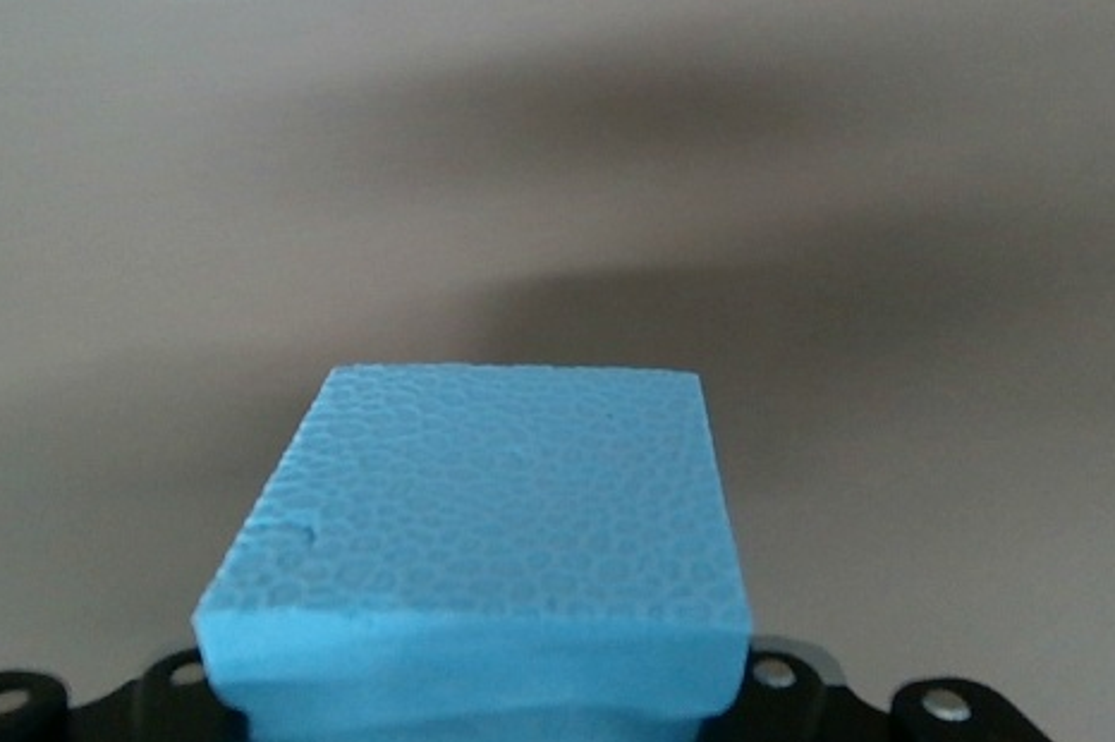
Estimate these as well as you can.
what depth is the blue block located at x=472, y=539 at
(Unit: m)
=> 0.113 m.
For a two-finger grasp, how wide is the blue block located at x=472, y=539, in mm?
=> 61 mm.
